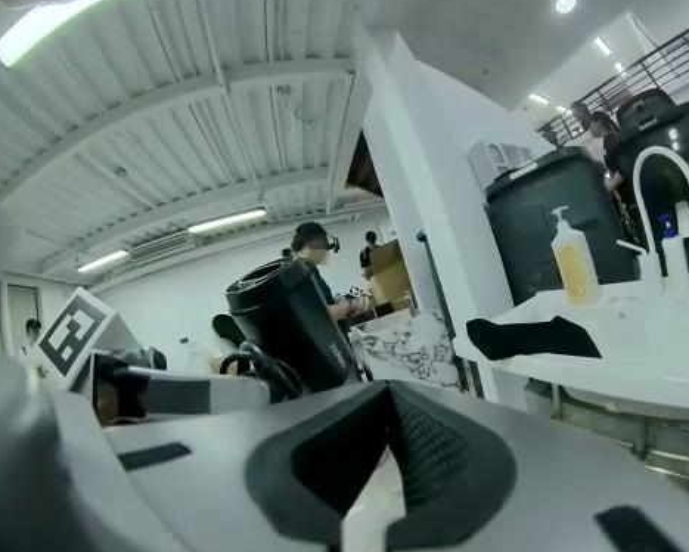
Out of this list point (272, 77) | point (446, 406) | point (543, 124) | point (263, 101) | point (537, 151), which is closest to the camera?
point (446, 406)

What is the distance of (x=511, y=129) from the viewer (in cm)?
229.8

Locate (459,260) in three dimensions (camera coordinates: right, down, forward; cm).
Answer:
(49.1, -6.7, 87.2)

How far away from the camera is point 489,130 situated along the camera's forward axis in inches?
85.95

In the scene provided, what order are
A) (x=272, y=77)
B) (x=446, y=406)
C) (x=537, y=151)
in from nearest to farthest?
(x=446, y=406) → (x=272, y=77) → (x=537, y=151)

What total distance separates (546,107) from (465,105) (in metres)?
3.733

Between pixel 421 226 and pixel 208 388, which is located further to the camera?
pixel 421 226

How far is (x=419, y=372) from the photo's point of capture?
109.3 cm

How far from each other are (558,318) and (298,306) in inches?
31.31

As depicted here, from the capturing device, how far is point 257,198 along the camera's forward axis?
10.804 ft

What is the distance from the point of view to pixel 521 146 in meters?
2.095

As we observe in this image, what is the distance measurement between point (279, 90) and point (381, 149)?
112.4 centimetres

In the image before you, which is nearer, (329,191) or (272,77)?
(272,77)

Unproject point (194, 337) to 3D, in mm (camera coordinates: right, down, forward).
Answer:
(-2969, 1175, 4047)

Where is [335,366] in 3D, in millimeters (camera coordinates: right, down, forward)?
(-9, 77, 185)

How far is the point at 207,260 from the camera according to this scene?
4.221 m

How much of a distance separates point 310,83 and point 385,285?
206.7 cm

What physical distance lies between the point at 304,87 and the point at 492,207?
2009mm

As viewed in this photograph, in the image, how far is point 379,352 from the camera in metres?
1.083

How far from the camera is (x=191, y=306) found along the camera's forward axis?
13.432 ft

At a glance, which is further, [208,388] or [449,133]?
[449,133]

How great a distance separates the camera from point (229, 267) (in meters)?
4.254

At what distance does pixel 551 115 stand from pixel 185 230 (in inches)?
317.60
